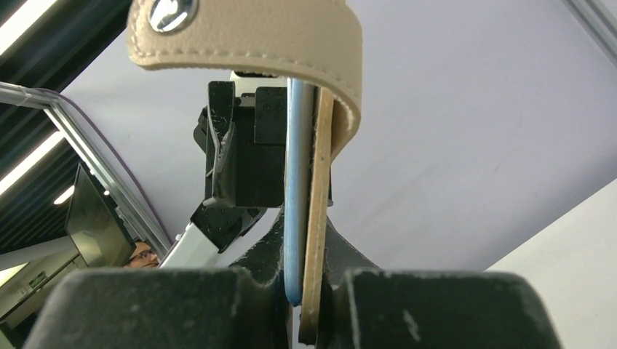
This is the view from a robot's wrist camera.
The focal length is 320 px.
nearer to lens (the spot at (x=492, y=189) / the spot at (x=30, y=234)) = the spot at (x=492, y=189)
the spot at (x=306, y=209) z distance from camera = 3.2 in
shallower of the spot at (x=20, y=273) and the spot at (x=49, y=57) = the spot at (x=49, y=57)
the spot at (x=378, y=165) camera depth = 27.4 in
